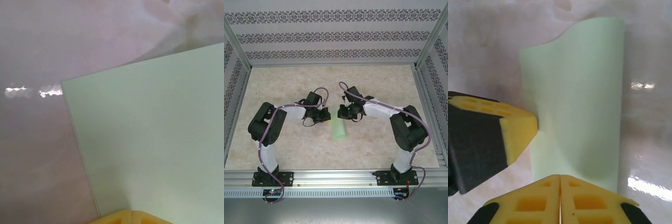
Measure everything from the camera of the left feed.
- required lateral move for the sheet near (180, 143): Right
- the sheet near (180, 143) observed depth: 3.7 inches
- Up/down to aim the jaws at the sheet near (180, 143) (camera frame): Up
